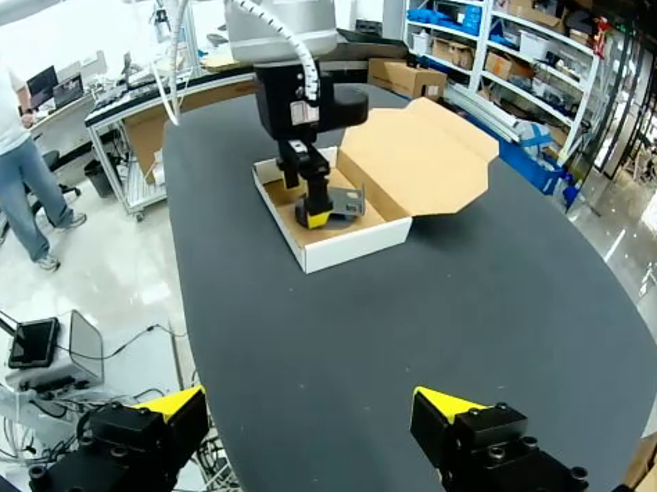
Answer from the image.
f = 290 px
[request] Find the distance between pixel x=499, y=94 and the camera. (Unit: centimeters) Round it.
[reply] 241
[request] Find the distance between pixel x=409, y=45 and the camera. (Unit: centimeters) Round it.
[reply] 281
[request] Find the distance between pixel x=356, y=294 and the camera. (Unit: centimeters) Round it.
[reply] 32
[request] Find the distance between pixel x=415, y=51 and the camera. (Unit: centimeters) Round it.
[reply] 277
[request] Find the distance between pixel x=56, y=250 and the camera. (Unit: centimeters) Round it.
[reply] 135
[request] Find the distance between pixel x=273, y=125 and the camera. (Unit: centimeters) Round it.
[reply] 26
